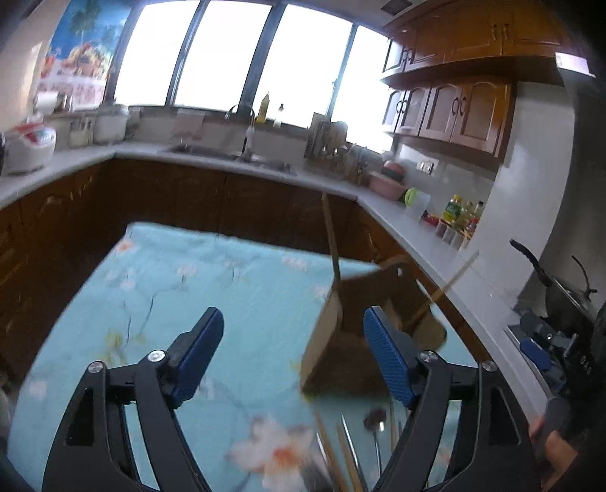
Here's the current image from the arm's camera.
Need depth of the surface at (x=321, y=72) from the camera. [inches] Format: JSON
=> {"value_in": 57.3}
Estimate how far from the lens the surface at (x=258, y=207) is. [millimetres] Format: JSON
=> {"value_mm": 1206}
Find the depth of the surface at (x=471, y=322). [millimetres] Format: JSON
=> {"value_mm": 419}
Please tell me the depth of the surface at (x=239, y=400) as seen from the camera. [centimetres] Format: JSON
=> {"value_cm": 22.5}
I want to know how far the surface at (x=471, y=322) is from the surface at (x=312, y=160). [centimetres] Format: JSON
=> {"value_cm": 132.9}
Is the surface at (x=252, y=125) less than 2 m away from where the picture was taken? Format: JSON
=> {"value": true}
